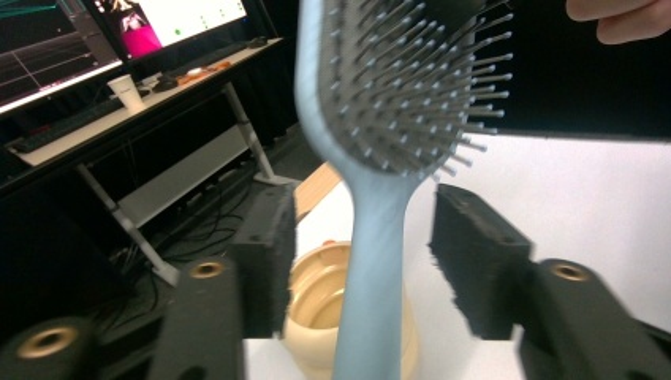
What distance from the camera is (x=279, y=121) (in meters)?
2.480

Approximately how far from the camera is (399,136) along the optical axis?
124 mm

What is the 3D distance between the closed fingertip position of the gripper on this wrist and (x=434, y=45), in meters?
0.063

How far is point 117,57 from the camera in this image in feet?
4.831

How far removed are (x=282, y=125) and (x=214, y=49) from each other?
2.673 feet

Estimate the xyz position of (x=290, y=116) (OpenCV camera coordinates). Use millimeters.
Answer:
(-336, -549, 2557)

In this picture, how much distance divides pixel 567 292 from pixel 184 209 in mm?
2205

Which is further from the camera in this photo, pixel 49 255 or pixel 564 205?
pixel 49 255

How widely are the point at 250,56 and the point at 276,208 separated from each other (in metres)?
1.460

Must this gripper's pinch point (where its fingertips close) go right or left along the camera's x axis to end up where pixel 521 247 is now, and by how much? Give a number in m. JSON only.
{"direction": "right", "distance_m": 0.029}

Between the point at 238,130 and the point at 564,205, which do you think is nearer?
the point at 564,205

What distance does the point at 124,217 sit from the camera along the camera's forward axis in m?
1.437

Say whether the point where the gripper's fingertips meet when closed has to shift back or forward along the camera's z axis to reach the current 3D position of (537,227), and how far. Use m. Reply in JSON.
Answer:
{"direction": "forward", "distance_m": 0.259}

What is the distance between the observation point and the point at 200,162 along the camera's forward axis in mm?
1715

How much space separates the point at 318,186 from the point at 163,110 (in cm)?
78.6

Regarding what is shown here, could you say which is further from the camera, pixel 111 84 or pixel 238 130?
pixel 238 130

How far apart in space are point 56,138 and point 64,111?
0.410 m

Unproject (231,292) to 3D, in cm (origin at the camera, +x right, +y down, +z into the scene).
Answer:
(-1.9, 1.9, 6.3)

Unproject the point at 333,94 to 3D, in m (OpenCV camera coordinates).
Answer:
(-0.001, -0.033, 0.119)

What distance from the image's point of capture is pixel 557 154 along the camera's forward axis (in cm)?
45.6

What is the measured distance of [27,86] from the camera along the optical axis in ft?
4.229

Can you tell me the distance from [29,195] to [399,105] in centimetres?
134.3

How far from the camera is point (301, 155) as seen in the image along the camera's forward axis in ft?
7.365

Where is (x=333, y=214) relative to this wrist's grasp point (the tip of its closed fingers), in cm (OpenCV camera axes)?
(-1.3, 2.7, 37.7)

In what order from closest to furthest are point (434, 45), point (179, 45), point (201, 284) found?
point (201, 284)
point (434, 45)
point (179, 45)

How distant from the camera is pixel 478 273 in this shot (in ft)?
0.251

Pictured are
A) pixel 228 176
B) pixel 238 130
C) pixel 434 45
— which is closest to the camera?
pixel 434 45
